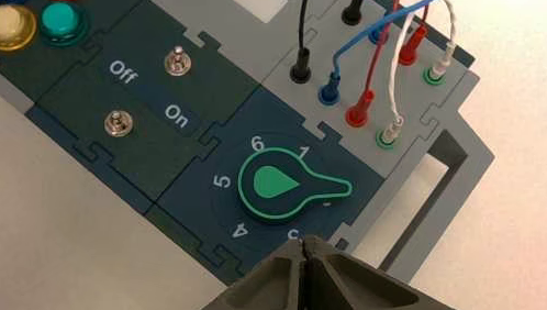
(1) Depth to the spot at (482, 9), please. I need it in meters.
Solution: 0.431 meters.
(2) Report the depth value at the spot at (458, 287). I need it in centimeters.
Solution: 35.8 centimeters.
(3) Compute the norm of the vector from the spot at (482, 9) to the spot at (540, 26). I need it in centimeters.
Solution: 5.5 centimeters.
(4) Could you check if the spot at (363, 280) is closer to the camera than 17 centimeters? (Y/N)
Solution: Y.
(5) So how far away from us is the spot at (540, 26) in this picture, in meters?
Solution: 0.428 meters.
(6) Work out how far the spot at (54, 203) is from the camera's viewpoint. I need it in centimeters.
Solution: 36.2 centimeters.
